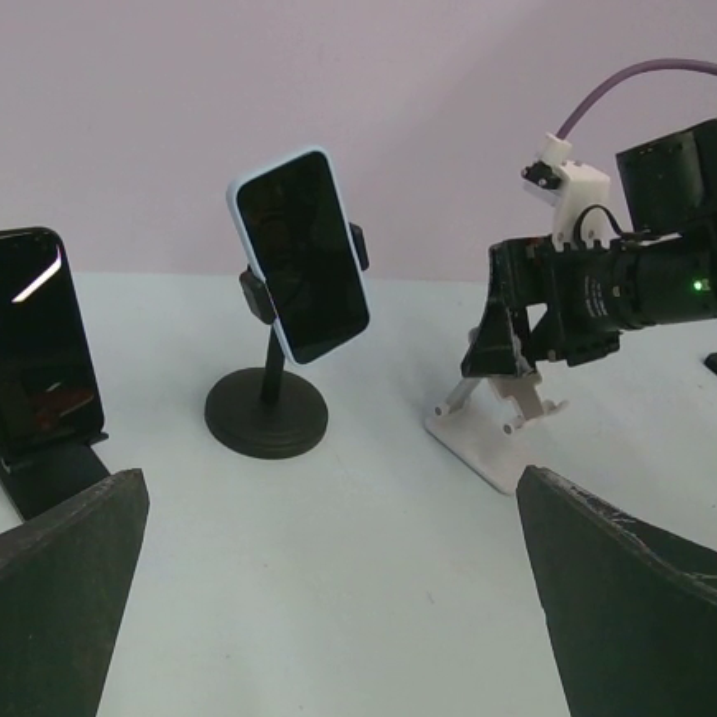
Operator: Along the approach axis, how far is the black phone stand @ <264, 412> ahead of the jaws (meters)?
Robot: 0.27
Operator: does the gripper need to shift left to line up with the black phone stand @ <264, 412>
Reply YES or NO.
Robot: YES
